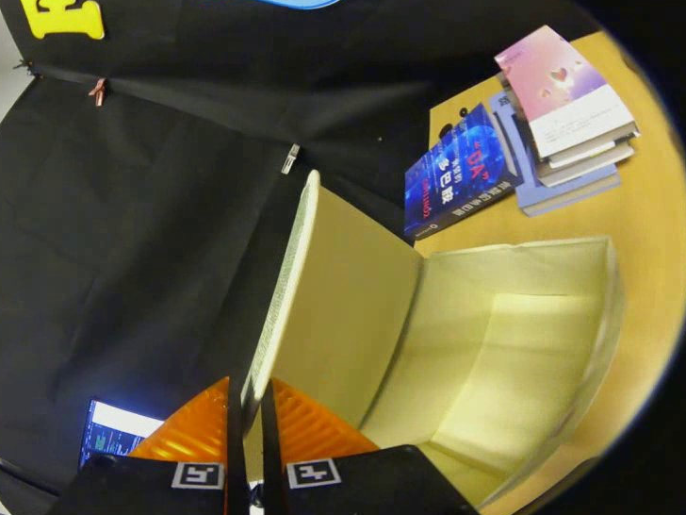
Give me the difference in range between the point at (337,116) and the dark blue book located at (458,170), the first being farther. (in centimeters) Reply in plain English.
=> Estimated 33.8 cm.
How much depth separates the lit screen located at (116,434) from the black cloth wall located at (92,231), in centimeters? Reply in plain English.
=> The black cloth wall located at (92,231) is farther by 13.3 cm.
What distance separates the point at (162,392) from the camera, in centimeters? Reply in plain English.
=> Around 72.1 cm.
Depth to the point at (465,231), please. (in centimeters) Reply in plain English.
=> I'd estimate 50.6 cm.
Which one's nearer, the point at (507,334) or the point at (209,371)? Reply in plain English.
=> The point at (507,334).
